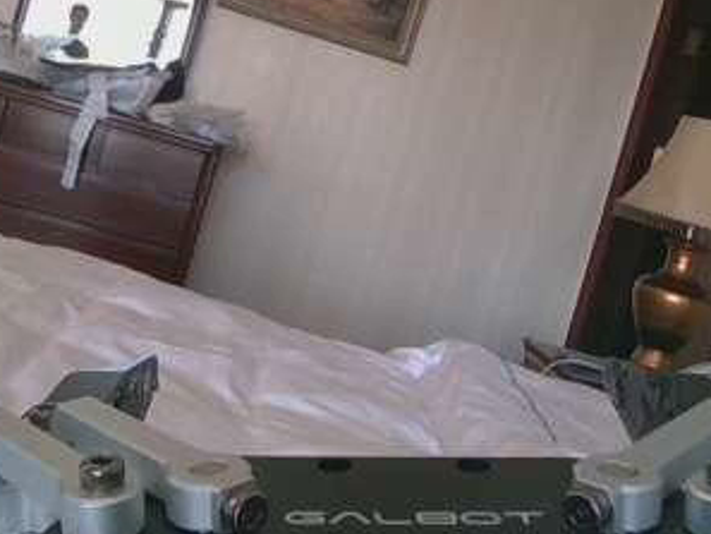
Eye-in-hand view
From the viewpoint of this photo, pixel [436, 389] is 1.64 meters away.
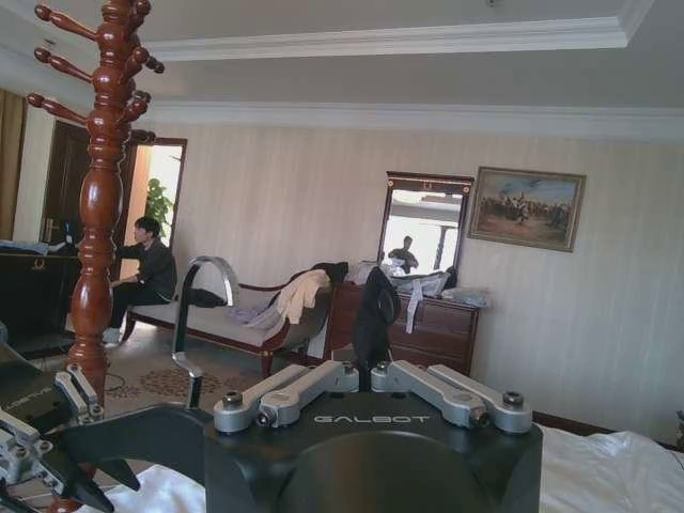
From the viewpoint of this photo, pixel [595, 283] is 3.22 meters away.
